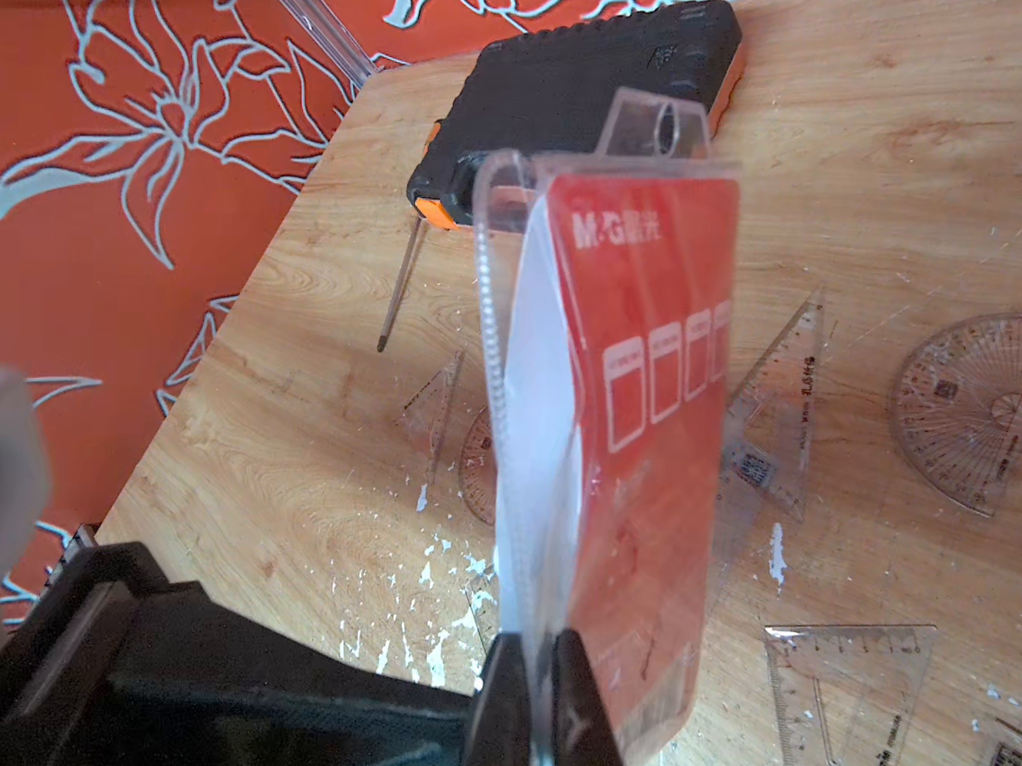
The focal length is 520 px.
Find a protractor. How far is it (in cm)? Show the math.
Location: (977, 412)
Opposite edges: (928, 482), (1000, 313)
Size in the image = sqrt((1000 - 928)^2 + (482 - 313)^2) = 184 px
Physical size ≈ 9.1 cm
Depth = focal length * physical size / size in the image = 520 * 9.1 / 184 = 25.7 cm
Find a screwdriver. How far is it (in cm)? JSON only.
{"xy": [399, 293], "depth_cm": 52.9}
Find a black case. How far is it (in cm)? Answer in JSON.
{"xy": [588, 78], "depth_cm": 42.3}
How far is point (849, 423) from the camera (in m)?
0.277
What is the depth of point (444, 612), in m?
0.352
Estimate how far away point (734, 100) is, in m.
0.413
